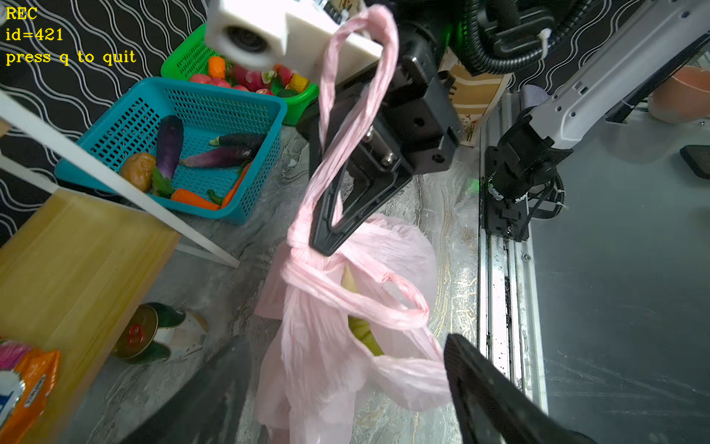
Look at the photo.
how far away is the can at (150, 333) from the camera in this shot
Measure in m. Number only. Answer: 0.290
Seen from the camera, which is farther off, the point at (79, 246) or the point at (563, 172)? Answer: point at (563, 172)
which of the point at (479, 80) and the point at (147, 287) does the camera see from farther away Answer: point at (479, 80)
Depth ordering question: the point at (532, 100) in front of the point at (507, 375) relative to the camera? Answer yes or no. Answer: No
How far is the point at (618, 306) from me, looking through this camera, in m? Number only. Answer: 0.391
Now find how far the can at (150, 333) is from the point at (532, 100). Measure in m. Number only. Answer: 0.796
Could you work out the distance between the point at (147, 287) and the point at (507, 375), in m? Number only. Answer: 0.482
